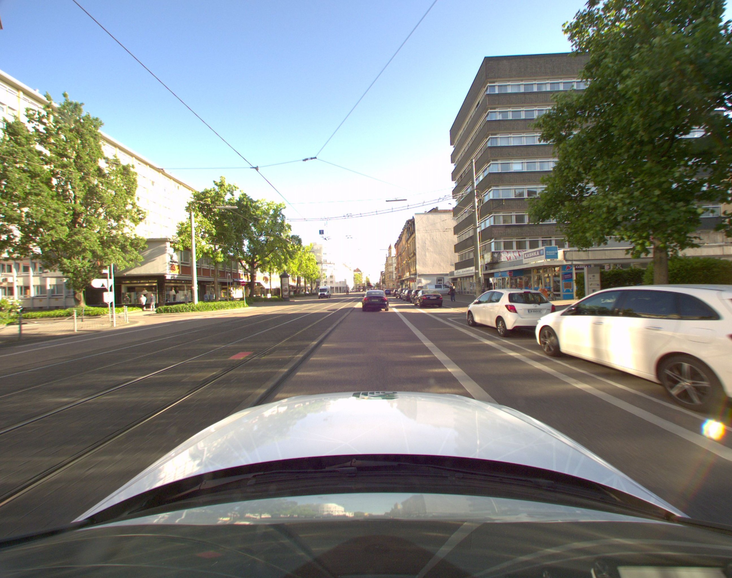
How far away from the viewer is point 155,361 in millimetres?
5657

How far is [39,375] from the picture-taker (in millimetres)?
4932

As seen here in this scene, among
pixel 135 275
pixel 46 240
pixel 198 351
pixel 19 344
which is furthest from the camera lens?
pixel 135 275

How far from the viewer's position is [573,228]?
11771mm

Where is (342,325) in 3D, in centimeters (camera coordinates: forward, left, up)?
(1110, 114, -153)

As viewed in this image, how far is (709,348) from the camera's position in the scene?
320 centimetres

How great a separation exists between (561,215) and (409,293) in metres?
21.9

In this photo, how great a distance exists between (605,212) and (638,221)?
0.85 metres

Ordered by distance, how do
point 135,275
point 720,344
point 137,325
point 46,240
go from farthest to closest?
point 135,275
point 46,240
point 137,325
point 720,344

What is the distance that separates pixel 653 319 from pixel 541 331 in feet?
8.65

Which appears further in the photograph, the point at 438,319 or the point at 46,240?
the point at 46,240

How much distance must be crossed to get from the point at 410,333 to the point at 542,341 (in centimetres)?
380

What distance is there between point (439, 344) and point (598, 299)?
11.5 ft

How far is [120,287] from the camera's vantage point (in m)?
33.0

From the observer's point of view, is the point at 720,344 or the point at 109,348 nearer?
the point at 720,344

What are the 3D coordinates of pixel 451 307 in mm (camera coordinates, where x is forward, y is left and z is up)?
(20735, -6068, -1504)

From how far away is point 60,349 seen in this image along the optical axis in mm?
8373

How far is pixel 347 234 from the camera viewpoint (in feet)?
68.1

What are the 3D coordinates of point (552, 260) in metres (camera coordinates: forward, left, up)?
(20.46, -13.55, 1.99)

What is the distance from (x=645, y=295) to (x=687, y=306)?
59 cm

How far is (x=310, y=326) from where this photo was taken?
34.5ft

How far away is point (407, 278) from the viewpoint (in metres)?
63.4

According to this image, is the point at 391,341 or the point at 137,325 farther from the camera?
the point at 137,325
